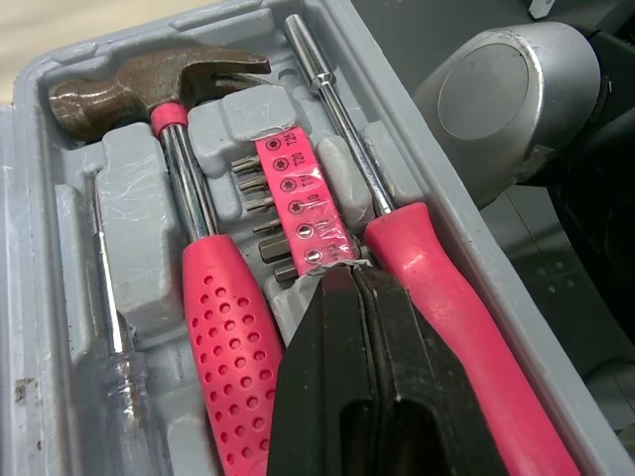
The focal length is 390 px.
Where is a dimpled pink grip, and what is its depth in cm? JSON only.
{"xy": [236, 351], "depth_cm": 8.6}
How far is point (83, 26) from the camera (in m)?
0.156
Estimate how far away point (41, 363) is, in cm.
8.4
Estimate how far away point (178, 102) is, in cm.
12.0
